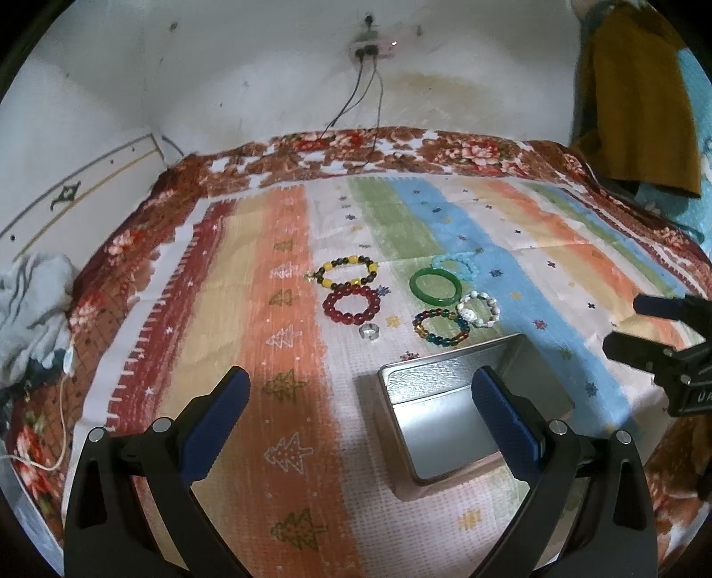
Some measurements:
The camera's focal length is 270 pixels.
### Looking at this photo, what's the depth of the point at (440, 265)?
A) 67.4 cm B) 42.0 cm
B)

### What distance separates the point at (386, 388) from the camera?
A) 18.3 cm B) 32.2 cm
A)

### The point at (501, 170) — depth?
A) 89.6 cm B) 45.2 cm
A)

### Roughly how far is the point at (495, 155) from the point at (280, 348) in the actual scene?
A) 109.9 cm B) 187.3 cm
A)

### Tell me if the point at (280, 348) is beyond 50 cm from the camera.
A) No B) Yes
A)

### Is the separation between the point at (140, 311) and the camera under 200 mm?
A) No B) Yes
A)

